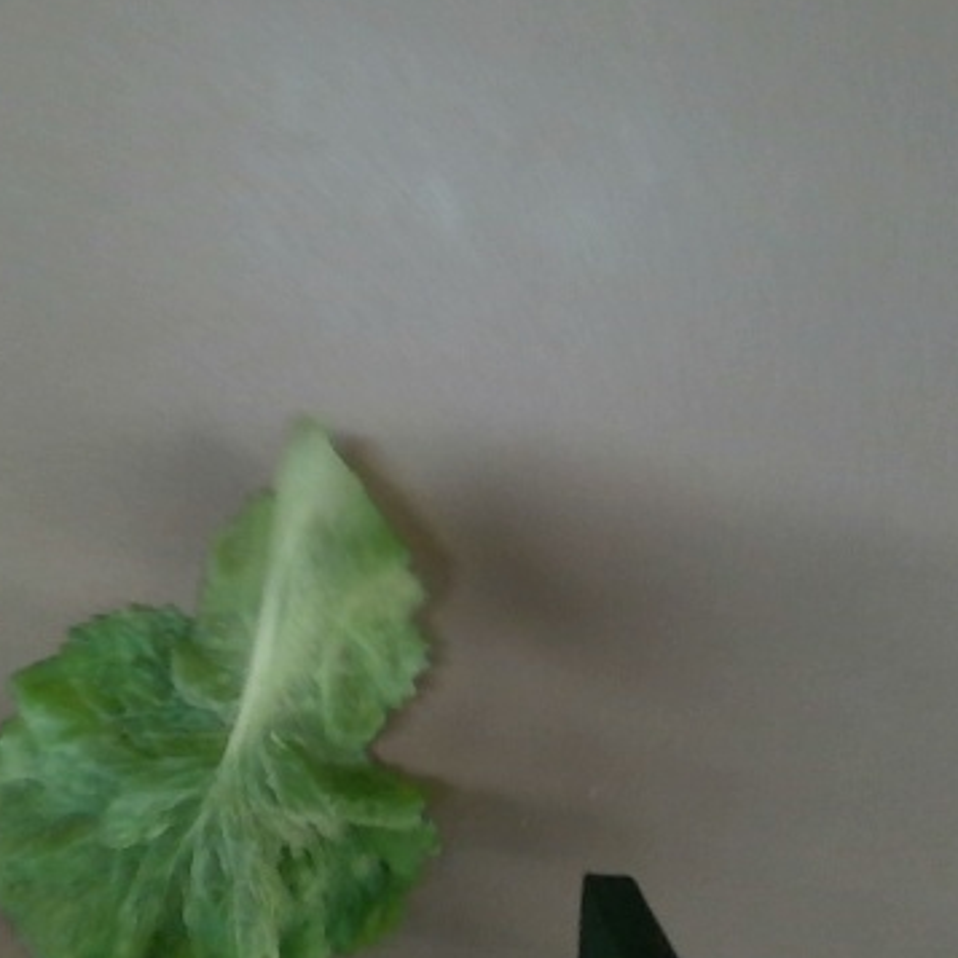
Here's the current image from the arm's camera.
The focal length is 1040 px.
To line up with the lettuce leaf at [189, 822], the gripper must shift left.
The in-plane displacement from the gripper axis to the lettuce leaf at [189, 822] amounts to 29 millimetres left and 27 millimetres down.
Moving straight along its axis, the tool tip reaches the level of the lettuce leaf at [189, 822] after 93 millimetres.
